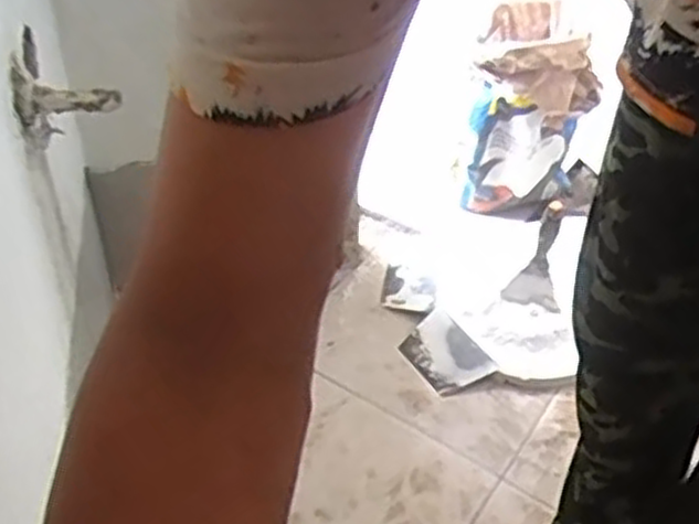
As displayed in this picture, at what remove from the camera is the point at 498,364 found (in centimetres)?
139.8

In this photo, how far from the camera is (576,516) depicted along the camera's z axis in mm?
996

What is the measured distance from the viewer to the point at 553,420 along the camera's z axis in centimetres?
134.7

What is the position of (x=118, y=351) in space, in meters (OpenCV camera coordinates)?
(-0.079, 0.030, 0.295)

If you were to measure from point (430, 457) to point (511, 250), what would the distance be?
2.757 ft

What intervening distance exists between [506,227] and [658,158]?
4.474ft

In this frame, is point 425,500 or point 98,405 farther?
point 425,500

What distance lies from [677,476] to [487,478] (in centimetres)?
35.0

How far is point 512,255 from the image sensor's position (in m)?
2.02

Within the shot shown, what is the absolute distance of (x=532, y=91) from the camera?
1.57 meters

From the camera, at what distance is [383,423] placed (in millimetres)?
1333

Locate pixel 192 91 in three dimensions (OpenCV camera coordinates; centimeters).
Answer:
(-4.8, -5.3, 26.1)

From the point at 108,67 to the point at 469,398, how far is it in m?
0.78

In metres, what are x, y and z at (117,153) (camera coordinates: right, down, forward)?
(-0.369, -0.173, 1.365)

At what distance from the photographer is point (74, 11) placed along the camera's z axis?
1.20 m

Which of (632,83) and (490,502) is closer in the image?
(632,83)

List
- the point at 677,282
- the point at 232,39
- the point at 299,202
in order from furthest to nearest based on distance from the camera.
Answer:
1. the point at 677,282
2. the point at 299,202
3. the point at 232,39

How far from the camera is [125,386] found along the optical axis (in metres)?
0.30

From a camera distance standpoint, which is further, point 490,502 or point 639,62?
point 490,502

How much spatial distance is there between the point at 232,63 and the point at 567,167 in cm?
184.6

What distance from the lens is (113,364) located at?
0.30 metres

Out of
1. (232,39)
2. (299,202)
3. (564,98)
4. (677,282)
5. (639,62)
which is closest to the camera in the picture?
(232,39)

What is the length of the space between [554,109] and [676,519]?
2.945 feet
